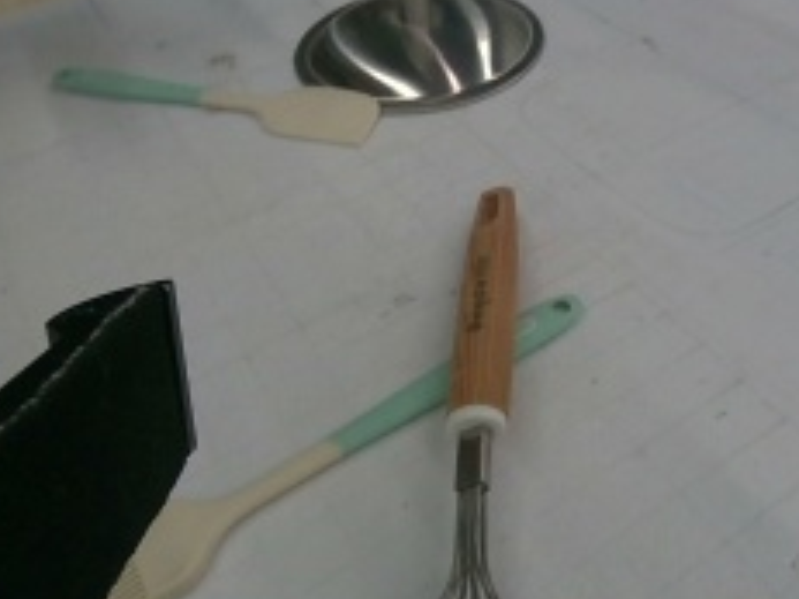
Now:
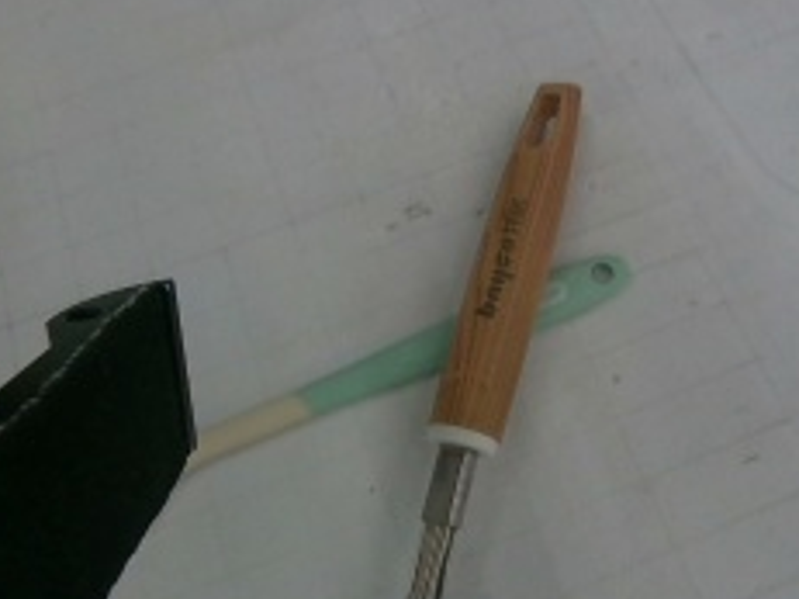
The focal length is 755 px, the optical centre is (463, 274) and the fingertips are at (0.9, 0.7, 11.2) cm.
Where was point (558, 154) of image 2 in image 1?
[506, 231]
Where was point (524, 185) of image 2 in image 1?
[484, 248]
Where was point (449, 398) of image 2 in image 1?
[459, 390]
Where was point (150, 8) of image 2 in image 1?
[165, 210]
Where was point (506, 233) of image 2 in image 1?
[478, 277]
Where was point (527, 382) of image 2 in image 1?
[521, 393]
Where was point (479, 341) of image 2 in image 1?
[473, 347]
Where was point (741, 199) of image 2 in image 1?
[655, 245]
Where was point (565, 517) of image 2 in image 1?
[580, 489]
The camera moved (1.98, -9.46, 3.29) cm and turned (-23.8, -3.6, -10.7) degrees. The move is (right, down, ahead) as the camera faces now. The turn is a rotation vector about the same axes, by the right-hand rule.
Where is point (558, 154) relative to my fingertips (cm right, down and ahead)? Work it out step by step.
Same point in image 1: (506, 231)
Lens distortion: small
Corrected for the turn = (506, 231) rotated by (23.8, 3.6, 10.7) degrees = (602, -96)
Shift in y = -96 - 154 = -250 px
Pixels from centre = -96 - 274 = -370 px
Depth = (focal length * move down - pixels from centre * move ahead) / shift = (755 * (-9.46) - (-370) * 3.29) / (-250) = (-7142.3 - (-1217.3)) / (-250) = -5925 / (-250) = 23.7 cm
Right of the camera = (x - centre x) * depth / focal length = (558 - 463) * 23.7 / 755 = 3.0 cm
Down from the camera = (y - centre y) * depth / focal length = (154 - 274) * 23.7 / 755 = -3.8 cm
Offset = (right, down, depth) - fingertips = (3.0, -3.8, 23.7) - (0.9, 0.7, 11.2) = (2.1, -4.5, 12.5) cm
If I closed now, would that point be between the fingertips? no
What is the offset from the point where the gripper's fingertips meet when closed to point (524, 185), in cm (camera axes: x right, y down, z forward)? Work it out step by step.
Same point in image 1: (484, 248)
Lens distortion: small
Corrected for the turn = (484, 248) rotated by (23.8, 3.6, 10.7) degrees = (574, -79)
Shift in y = -79 - 185 = -264 px
Pixels from centre = -79 - 274 = -353 px
Depth = (focal length * move down - pixels from centre * move ahead) / shift = (755 * (-9.46) - (-353) * 3.29) / (-264) = (-7142.3 - (-1161.37)) / (-264) = -5980.93 / (-264) = 22.7 cm
Right of the camera = (x - centre x) * depth / focal length = (524 - 463) * 22.7 / 755 = 1.8 cm
Down from the camera = (y - centre y) * depth / focal length = (185 - 274) * 22.7 / 755 = -2.7 cm
Offset = (right, down, depth) - fingertips = (1.8, -2.7, 22.7) - (0.9, 0.7, 11.2) = (0.9, -3.4, 11.5) cm
If I closed now, would that point be between the fingertips? no
